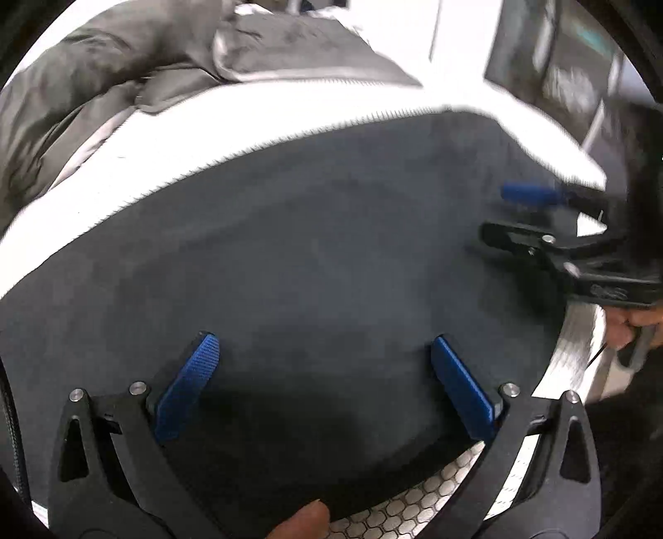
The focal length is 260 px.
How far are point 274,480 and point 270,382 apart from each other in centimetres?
4.7

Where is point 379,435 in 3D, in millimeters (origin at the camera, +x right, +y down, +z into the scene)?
(23, 74, 92)

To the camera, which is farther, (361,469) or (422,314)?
(422,314)

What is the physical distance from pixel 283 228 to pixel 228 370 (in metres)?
0.09

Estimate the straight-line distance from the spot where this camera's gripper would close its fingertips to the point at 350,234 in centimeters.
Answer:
5.9

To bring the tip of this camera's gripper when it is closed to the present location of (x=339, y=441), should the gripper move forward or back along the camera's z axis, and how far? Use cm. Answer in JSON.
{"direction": "back", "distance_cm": 4.0}

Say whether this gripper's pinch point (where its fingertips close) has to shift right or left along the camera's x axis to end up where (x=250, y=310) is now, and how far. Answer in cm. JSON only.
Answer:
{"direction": "left", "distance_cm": 3.9}

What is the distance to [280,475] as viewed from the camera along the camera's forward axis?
8.1 centimetres

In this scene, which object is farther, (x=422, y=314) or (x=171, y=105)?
(x=171, y=105)

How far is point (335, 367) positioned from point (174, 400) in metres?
0.07

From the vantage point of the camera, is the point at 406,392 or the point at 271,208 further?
the point at 271,208

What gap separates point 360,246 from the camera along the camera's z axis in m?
0.15

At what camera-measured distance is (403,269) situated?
0.456 ft

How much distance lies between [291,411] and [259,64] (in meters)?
0.63

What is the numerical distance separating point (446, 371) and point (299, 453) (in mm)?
70

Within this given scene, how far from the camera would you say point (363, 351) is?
4.48 inches

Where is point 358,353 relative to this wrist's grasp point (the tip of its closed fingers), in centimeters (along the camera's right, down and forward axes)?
(1.5, 0.6, -1.7)

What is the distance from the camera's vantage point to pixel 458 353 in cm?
8.7

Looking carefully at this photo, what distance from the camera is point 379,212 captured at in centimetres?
16.1

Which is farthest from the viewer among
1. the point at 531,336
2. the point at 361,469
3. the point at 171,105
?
the point at 171,105

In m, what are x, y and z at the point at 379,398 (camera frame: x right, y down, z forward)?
(0.024, 0.059, 0.102)

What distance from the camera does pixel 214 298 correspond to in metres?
0.13

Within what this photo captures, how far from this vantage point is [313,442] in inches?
3.57

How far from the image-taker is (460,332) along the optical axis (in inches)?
4.67

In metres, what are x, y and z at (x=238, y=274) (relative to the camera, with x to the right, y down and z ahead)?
(-0.049, 0.004, 0.138)

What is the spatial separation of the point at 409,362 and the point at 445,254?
0.07 metres

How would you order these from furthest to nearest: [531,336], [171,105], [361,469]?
[171,105] > [531,336] > [361,469]
